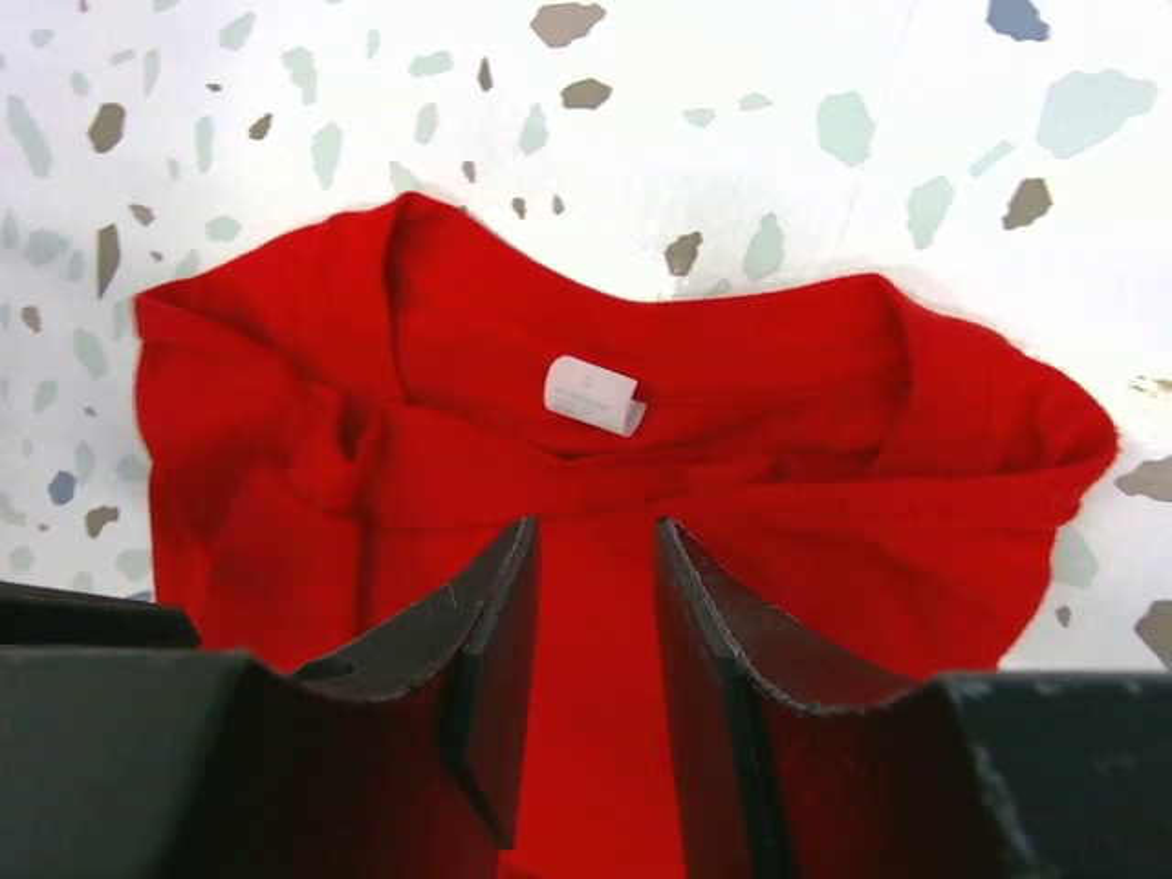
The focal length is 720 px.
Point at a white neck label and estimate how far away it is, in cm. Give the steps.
Pixel: (592, 394)
Edge pixels: (545, 378), (644, 412)
Size in the image = sqrt((644 - 545)^2 + (412 - 378)^2) = 105 px
True size ≈ 2.8 cm
Distance from the camera = focal length * true size / size in the image = 720 * 2.8 / 105 = 19.2 cm
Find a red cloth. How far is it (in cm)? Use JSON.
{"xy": [876, 462], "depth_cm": 17.4}
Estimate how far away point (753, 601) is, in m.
0.10
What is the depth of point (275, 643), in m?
0.22
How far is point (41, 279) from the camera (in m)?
0.27
